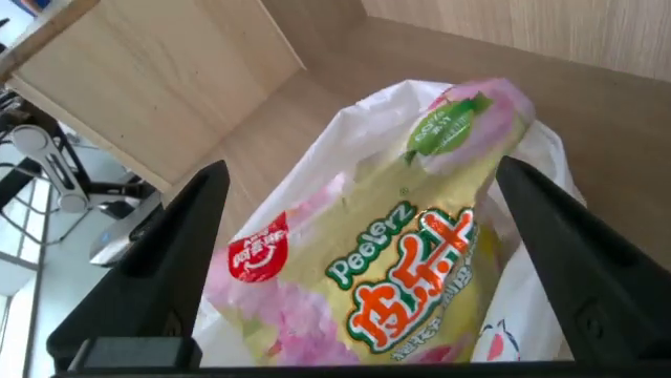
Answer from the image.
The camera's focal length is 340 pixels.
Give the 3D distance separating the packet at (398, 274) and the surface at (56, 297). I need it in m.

2.408 m

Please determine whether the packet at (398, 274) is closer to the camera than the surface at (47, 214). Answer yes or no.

yes

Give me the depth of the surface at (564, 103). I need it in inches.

13.0 in

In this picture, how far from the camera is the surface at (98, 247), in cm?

152.6 cm

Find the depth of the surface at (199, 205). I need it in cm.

10.1 cm

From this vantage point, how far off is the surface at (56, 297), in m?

1.886 m

